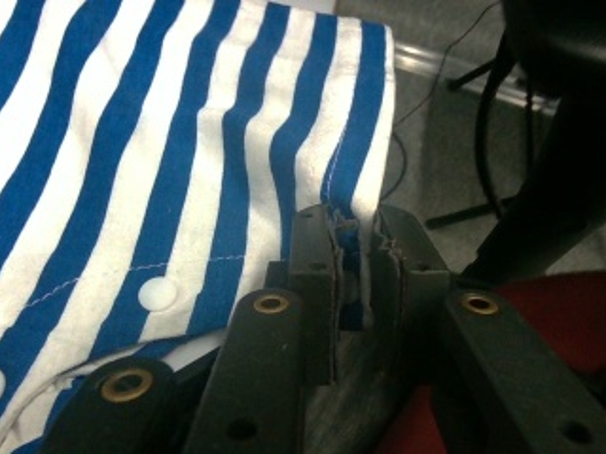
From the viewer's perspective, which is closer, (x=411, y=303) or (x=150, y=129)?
(x=411, y=303)

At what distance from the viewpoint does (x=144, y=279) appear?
11.1 centimetres

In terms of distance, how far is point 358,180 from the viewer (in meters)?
0.123

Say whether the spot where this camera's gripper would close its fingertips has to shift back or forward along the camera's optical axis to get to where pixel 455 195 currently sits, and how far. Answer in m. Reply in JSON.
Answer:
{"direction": "forward", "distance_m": 0.742}

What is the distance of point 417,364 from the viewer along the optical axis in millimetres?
79

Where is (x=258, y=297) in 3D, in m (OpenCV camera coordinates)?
(-0.008, 0.013, 0.073)

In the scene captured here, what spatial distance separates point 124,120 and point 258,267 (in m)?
0.064

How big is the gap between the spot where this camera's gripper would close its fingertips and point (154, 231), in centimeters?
5.5

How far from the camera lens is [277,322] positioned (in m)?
0.067

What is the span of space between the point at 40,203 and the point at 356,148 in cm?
9.1

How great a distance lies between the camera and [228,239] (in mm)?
120

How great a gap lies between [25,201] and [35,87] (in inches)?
1.52

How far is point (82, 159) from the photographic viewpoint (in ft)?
0.396

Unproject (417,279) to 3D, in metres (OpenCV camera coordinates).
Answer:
(0.020, 0.009, 0.073)

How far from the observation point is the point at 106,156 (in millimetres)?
123

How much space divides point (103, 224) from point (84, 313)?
2.5 cm

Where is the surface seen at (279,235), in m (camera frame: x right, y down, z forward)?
(-0.007, 0.003, 0.122)

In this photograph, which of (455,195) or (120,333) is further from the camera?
(455,195)

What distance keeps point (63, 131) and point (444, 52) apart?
1.043 metres

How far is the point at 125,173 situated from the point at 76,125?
21mm

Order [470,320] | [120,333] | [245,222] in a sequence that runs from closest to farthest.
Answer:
[470,320] < [120,333] < [245,222]

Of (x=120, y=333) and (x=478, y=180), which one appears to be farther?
(x=478, y=180)

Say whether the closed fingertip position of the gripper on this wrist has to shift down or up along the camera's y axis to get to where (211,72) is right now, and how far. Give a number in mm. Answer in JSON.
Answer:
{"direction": "up", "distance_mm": 63}

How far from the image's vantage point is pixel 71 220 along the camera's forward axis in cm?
11.2

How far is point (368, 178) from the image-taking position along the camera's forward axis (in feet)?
0.408

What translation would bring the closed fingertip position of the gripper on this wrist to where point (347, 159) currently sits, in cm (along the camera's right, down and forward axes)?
(0.2, -2.9, 1.4)

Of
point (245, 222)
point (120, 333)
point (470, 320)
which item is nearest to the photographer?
point (470, 320)
